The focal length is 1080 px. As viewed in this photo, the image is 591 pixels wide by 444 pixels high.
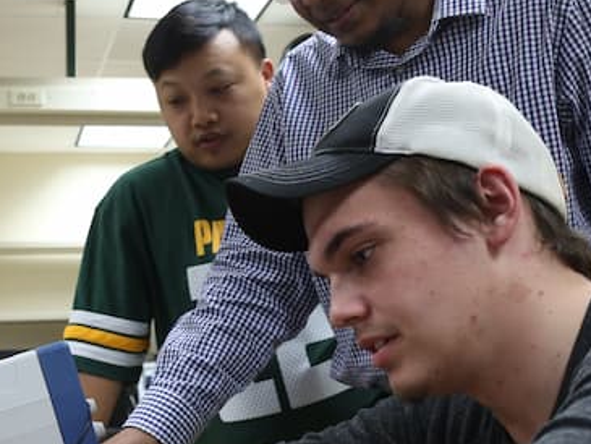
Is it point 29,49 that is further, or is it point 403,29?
point 29,49

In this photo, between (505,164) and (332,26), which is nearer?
(505,164)

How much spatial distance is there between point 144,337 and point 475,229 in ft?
3.93

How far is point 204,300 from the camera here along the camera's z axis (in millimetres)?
1496

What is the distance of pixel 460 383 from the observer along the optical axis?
0.83m

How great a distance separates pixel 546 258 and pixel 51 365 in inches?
21.8

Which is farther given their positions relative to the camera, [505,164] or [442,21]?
[442,21]

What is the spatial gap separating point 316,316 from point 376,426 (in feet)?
2.36

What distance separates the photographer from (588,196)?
133cm

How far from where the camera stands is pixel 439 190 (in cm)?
82

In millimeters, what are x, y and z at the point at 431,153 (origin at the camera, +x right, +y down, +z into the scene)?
(103, -52, 823)

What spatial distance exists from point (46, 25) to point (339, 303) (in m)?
4.49

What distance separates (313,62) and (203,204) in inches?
17.8

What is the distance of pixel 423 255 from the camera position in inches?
32.1

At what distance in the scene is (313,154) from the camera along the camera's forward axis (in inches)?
35.1

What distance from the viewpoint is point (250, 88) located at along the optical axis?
6.30 ft

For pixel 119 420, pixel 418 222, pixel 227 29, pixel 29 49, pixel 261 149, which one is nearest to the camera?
pixel 418 222

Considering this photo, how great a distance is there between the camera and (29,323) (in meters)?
7.29

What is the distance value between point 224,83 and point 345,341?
0.63 m

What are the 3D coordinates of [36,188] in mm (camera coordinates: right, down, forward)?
(-1841, -235, 7727)

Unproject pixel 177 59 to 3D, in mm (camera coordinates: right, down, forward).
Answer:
(-207, -285, 1909)

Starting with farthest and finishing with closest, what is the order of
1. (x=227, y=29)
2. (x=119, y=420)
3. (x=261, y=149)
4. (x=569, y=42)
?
1. (x=119, y=420)
2. (x=227, y=29)
3. (x=261, y=149)
4. (x=569, y=42)

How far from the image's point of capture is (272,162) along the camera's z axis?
157 cm
